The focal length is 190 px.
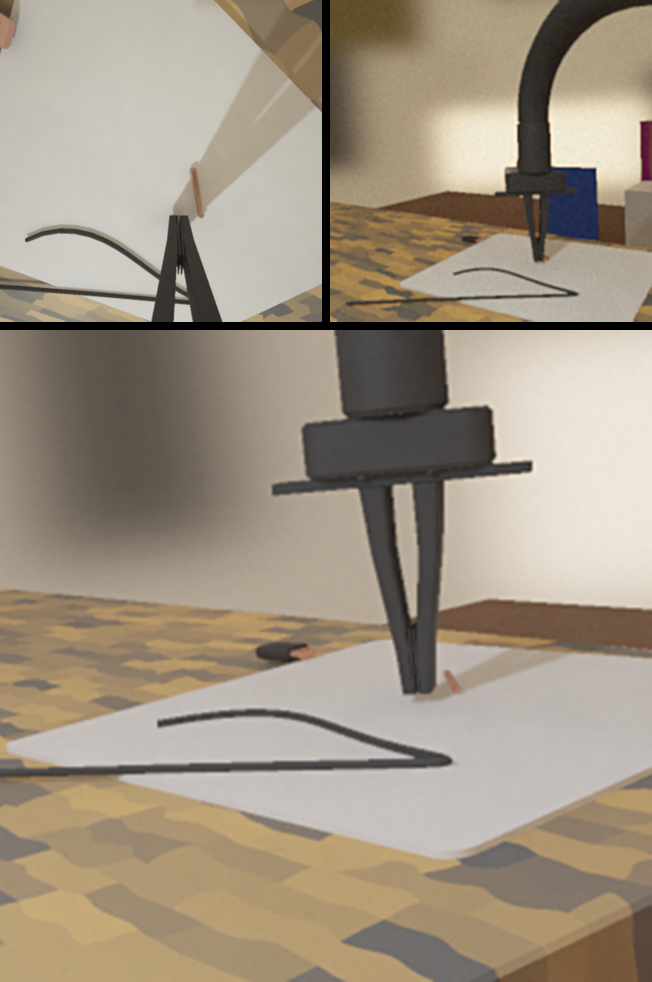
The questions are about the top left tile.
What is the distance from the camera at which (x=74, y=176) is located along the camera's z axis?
0.453 ft

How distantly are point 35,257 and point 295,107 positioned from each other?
249 millimetres

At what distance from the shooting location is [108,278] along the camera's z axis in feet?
0.653

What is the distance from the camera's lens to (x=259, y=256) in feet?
0.567

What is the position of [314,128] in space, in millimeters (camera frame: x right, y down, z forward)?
(94, -20, 114)

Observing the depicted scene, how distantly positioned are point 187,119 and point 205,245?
0.383 feet

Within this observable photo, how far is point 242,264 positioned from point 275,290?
2.49 inches

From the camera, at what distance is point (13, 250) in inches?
7.19

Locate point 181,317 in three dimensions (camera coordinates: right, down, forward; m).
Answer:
(0.026, 0.195, 0.234)

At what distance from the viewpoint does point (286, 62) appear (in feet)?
0.330

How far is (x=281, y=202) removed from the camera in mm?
142

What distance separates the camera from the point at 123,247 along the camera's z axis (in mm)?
174

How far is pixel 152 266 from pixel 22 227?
0.123 m

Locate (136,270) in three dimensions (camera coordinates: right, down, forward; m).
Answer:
(-0.025, 0.110, 0.191)

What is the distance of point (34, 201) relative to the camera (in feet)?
0.497

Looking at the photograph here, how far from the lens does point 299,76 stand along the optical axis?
0.103m

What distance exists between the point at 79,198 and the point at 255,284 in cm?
19.6
